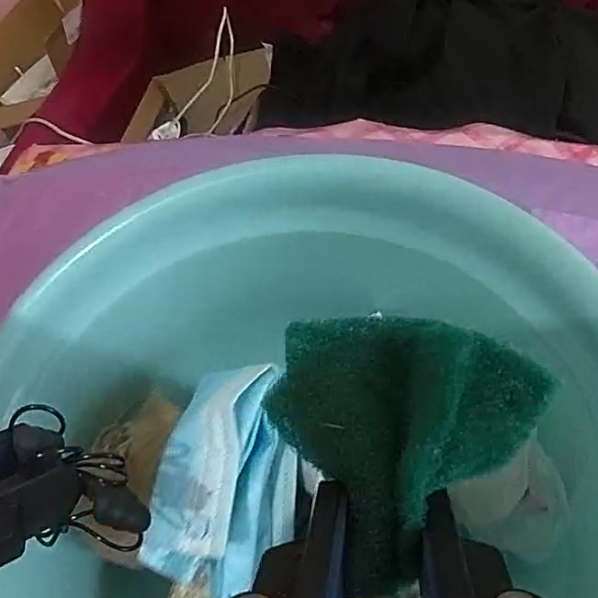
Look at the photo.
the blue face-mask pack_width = 0.050 metres.
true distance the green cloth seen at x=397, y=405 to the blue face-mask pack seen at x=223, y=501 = 0.094 metres.
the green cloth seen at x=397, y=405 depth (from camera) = 0.109 metres.
